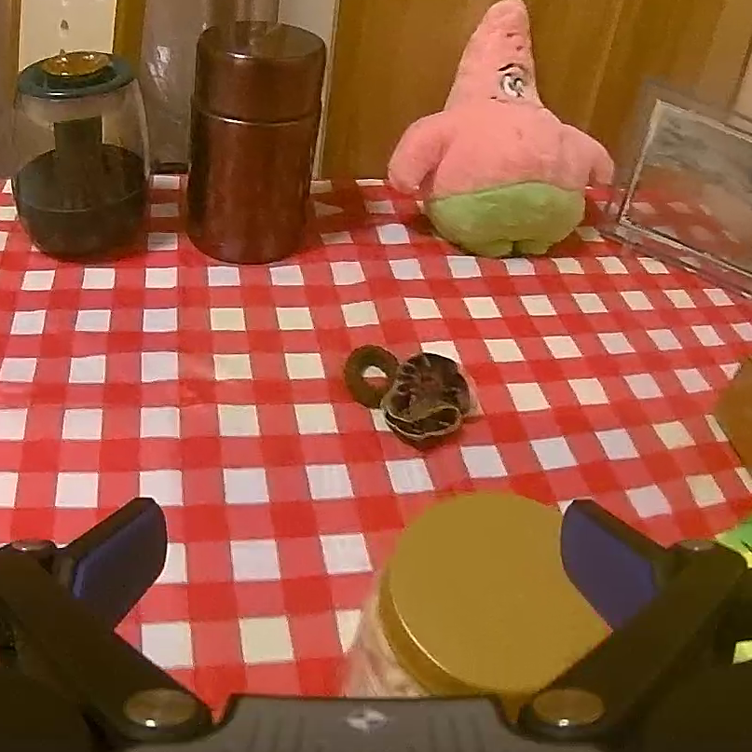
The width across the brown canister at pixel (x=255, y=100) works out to 10.3 cm.
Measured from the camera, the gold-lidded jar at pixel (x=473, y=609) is 24.0 cm away.
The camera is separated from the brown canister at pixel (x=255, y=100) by 51.5 cm.
